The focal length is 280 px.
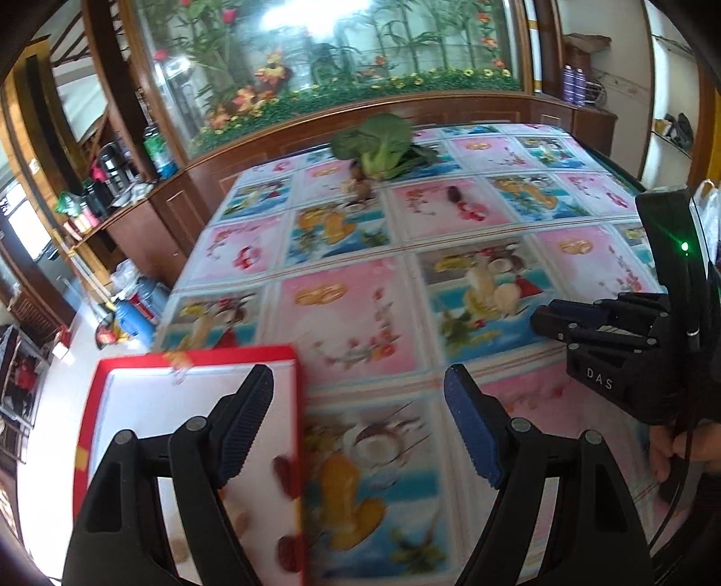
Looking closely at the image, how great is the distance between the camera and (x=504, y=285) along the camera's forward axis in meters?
0.218

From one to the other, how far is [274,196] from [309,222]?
135 millimetres

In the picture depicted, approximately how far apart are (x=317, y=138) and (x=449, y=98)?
640 millimetres

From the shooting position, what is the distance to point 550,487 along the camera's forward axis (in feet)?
0.376

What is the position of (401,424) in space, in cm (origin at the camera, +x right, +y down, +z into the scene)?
(3.0, 8.7, 17.3)

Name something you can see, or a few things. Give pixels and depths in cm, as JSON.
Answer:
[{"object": "tray", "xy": [198, 355], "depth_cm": 20.9}]

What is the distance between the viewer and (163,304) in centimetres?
129.2

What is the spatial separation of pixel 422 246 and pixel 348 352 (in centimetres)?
13.8

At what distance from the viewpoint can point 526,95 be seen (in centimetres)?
91.1

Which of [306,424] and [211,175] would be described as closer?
[306,424]

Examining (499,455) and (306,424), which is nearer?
(499,455)

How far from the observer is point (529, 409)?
0.509 ft

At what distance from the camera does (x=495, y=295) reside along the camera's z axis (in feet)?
0.725

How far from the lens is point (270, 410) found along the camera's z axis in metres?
0.191

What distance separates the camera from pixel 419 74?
0.945m

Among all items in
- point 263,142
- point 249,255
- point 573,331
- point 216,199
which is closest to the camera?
point 573,331

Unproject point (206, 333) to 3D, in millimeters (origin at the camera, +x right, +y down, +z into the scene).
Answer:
(-160, 39, 262)

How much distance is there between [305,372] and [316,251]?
5.92 inches
